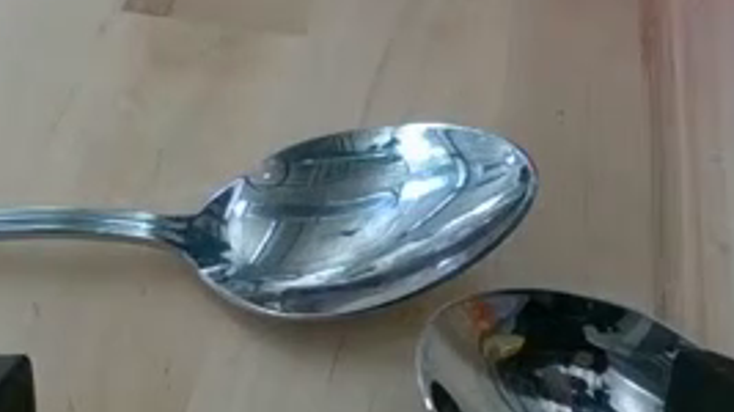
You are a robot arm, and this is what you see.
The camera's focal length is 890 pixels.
the spot at x=551, y=15 distance from viewpoint: 8.2 inches
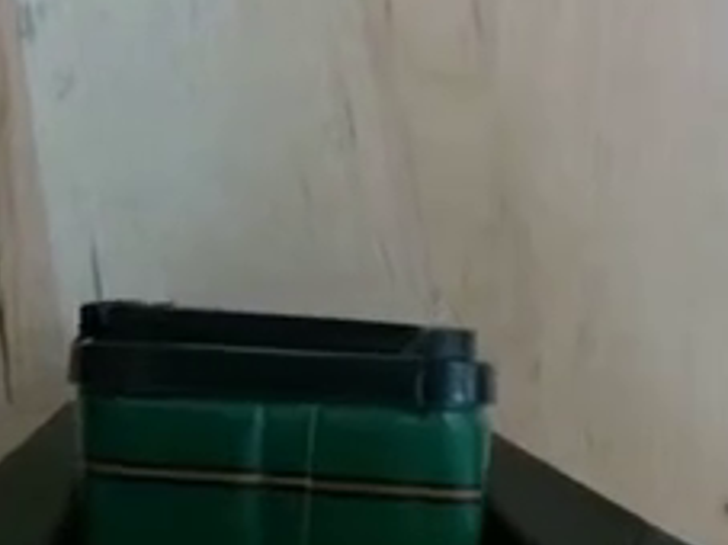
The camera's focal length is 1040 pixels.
the spot at x=700, y=277 distance from viewpoint: 5.4 inches
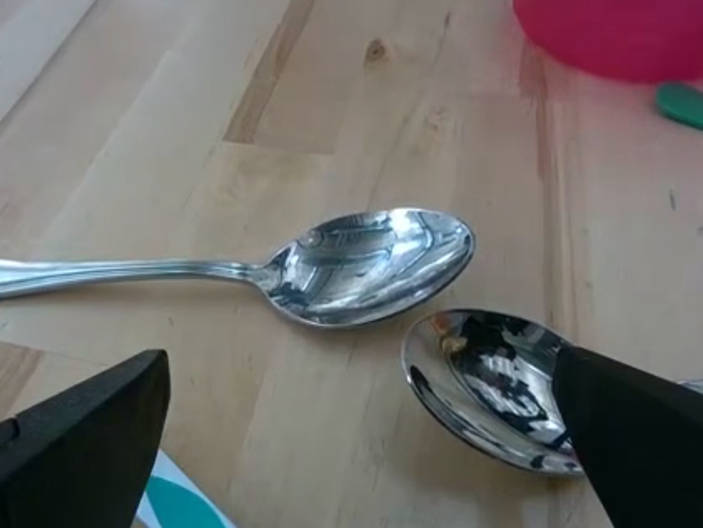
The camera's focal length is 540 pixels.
the spot at x=318, y=298 distance from viewpoint: 6.0 inches
